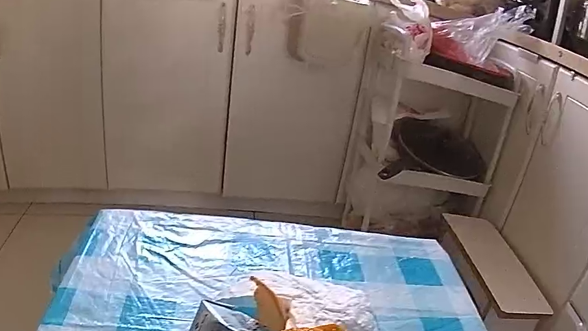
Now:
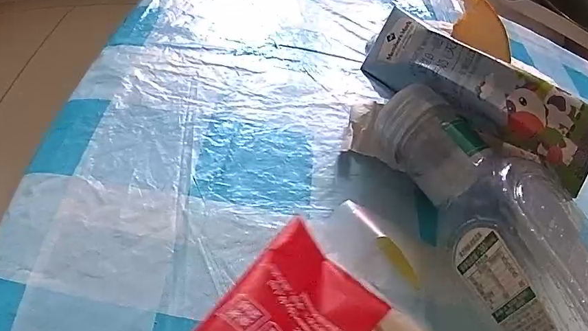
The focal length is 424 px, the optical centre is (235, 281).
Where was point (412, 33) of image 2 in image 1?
[206, 324]
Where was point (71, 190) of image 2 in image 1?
out of view
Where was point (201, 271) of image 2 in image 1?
out of view
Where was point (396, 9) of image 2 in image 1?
[201, 304]
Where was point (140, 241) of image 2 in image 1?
out of view
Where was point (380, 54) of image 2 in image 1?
out of view
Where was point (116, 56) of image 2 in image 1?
out of view
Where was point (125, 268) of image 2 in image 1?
out of view
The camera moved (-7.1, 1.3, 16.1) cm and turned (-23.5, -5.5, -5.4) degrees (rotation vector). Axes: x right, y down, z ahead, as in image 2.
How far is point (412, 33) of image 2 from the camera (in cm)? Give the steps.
In image 1: (206, 324)
Lens distortion: too large to triangulate
Estimated depth ≈ 16.7 cm
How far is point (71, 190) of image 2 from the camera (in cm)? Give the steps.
In image 1: out of view, so can't triangulate
Estimated depth ≈ 18.1 cm
